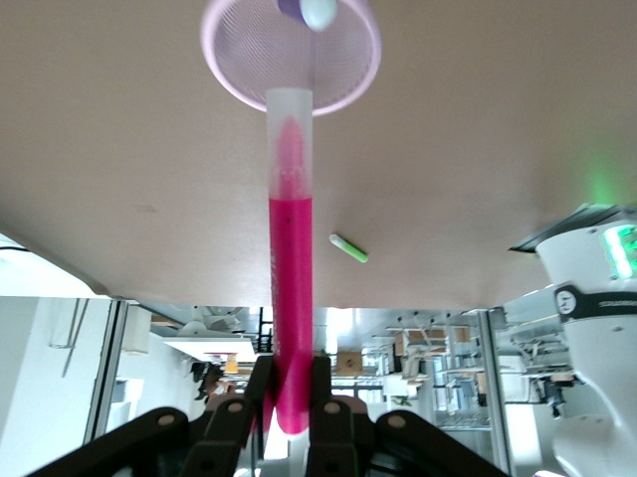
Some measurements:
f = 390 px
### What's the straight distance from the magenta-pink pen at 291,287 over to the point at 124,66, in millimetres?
Roughly 291 mm

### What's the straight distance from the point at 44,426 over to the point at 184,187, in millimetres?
Roughly 2628 mm

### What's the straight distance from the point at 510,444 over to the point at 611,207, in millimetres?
Roughly 904 mm

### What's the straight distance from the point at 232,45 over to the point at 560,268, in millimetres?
Roughly 632 mm

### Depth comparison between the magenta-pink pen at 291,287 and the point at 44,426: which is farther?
The point at 44,426

